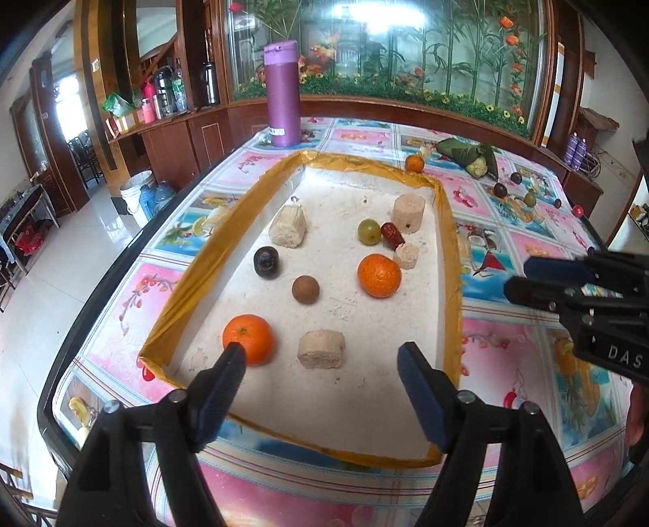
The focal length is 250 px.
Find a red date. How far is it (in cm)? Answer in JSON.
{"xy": [390, 233], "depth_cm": 22.0}
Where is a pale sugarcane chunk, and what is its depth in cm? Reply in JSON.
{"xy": [321, 348], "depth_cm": 14.5}
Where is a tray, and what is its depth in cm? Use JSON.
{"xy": [352, 412], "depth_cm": 14.1}
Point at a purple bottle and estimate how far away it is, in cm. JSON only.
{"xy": [282, 81], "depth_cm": 33.7}
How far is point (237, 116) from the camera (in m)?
1.137
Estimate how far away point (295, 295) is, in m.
0.185
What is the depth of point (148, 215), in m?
1.357
